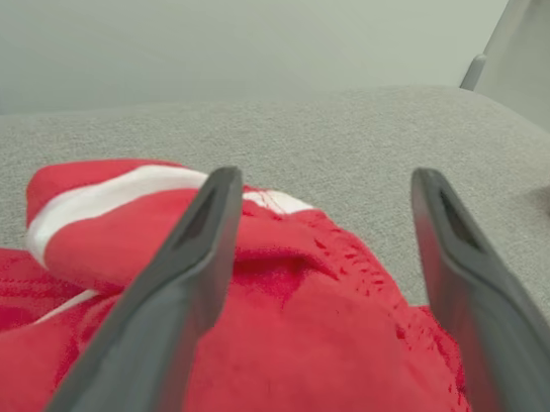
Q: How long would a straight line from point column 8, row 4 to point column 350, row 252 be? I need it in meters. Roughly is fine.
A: 0.51 m
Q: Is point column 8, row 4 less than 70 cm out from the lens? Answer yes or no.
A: yes
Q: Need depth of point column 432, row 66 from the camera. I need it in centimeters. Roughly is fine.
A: 92 cm
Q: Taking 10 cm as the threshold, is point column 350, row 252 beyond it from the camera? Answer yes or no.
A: yes
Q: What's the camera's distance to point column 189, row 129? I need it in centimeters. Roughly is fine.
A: 34 cm
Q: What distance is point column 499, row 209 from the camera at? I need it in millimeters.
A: 346 mm
